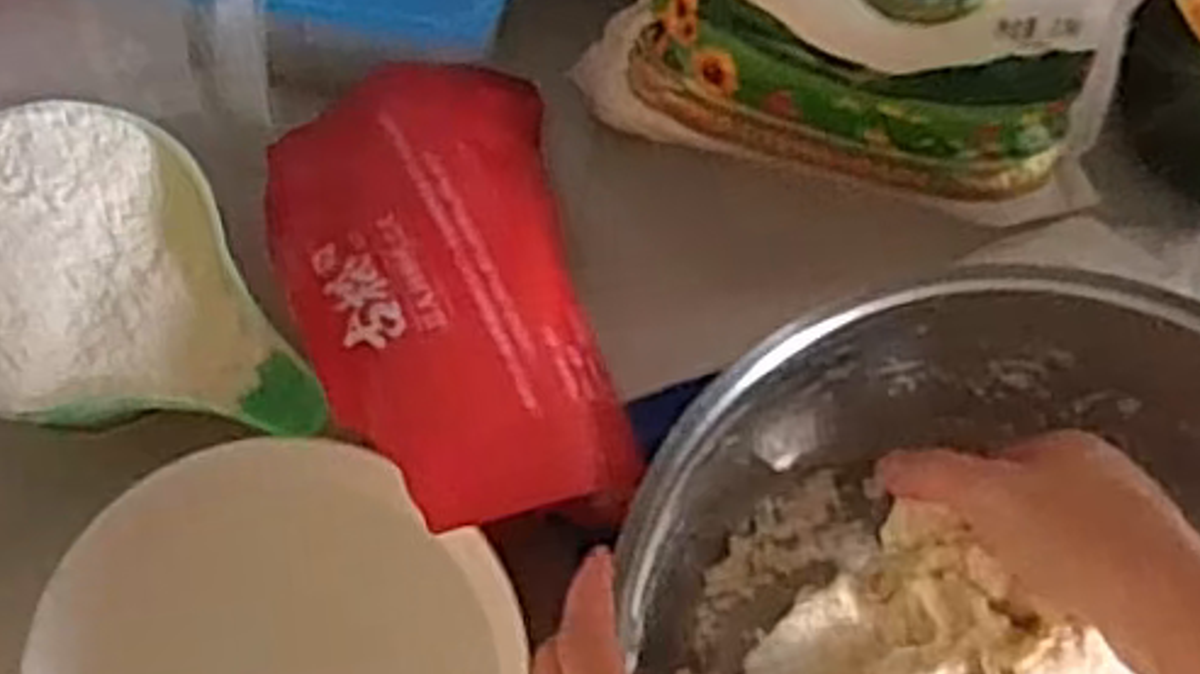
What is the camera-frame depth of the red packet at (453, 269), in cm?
52.9
